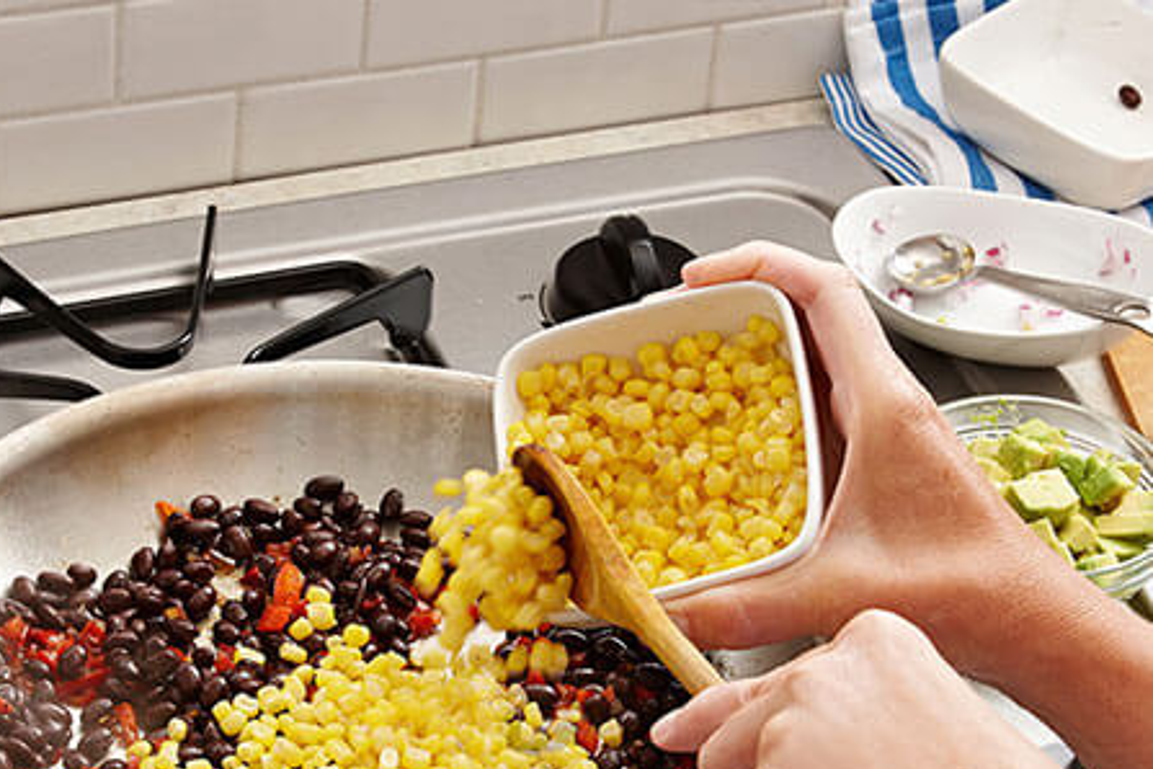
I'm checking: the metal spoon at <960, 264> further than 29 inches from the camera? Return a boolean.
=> True
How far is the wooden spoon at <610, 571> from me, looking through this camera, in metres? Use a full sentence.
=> The wooden spoon at <610, 571> lies at roughly 1.278 metres from the camera.
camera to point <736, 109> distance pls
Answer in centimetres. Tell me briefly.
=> The range from the camera to point <736, 109> is 176.0 centimetres.
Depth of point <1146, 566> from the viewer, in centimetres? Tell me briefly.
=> Point <1146, 566> is at a depth of 143.4 centimetres.
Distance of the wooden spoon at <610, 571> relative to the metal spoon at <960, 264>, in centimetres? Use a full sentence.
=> The estimated distance from the wooden spoon at <610, 571> to the metal spoon at <960, 264> is 38.6 centimetres.
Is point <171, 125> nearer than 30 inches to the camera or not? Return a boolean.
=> False
